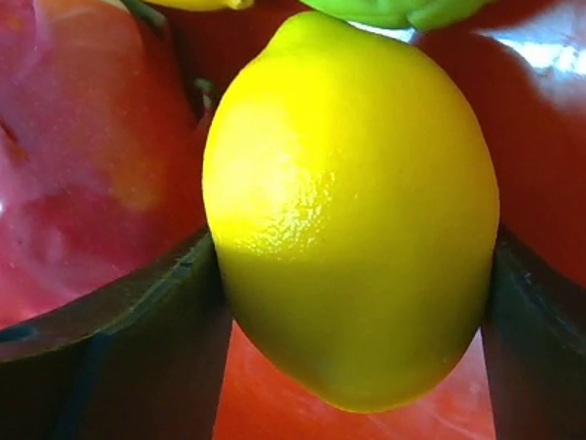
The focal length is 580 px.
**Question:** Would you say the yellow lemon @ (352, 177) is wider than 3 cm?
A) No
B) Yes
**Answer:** B

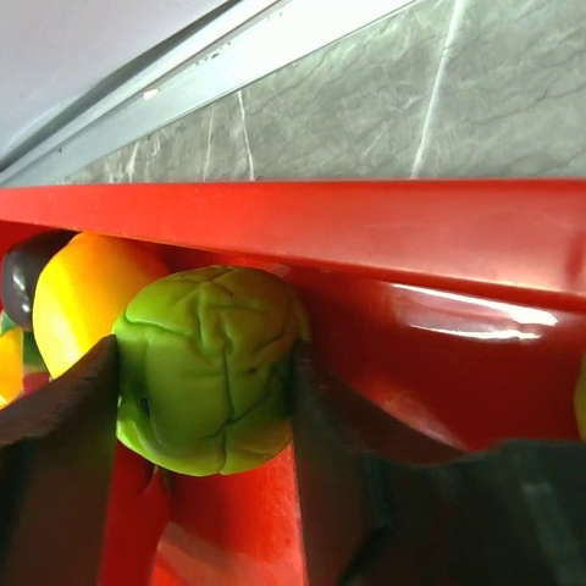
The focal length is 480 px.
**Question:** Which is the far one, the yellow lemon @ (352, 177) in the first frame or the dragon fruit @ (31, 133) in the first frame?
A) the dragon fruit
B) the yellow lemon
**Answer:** A

